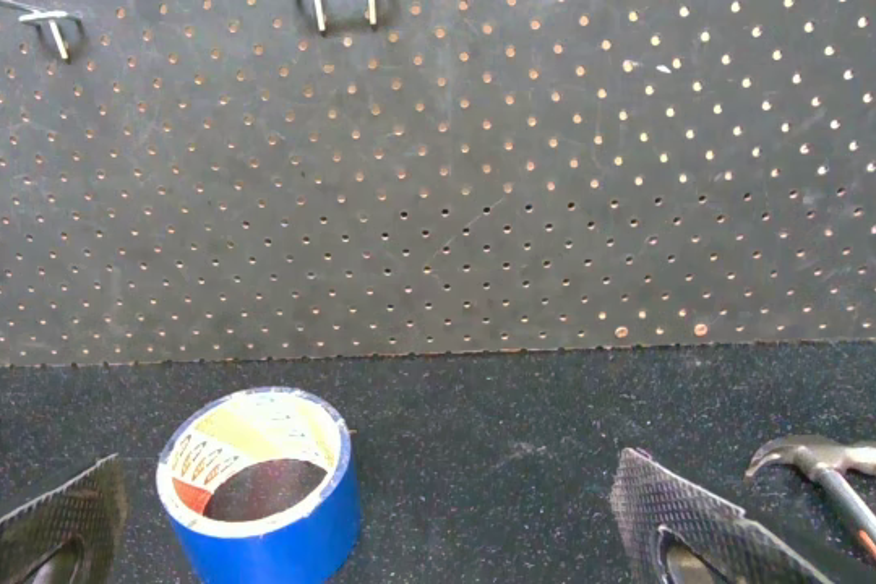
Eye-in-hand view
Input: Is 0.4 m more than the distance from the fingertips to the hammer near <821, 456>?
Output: yes
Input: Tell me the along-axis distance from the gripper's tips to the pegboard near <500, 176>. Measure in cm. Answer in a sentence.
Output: The axial distance from the jaws to the pegboard near <500, 176> is 24 cm.
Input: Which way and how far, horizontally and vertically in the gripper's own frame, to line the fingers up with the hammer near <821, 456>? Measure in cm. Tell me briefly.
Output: The gripper should go 22 cm right and 11 cm down.
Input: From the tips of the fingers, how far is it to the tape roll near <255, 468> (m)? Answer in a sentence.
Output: The tape roll near <255, 468> lies roughly 0.22 m from the fingertips.
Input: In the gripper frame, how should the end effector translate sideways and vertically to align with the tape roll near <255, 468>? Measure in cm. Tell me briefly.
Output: The gripper should go 7 cm left and 15 cm down.
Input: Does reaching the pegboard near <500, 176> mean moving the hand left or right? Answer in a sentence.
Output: With respect to the fingers, the pegboard near <500, 176> is located on the right.
